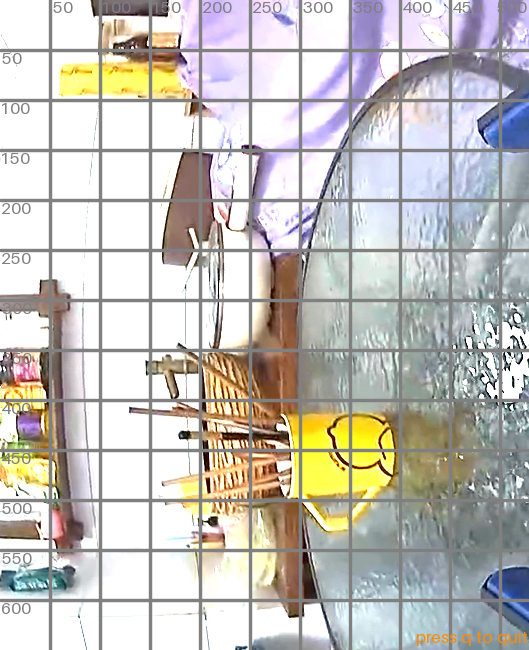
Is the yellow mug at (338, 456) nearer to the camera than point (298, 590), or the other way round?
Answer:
yellow mug at (338, 456)
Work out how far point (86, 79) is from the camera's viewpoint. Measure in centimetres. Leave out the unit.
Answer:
125.4
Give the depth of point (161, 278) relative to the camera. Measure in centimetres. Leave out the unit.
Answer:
147.4
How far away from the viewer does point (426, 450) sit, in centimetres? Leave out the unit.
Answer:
43.0
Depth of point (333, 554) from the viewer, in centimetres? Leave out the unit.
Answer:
70.5
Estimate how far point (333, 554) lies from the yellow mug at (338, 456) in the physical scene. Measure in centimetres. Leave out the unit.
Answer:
30.4
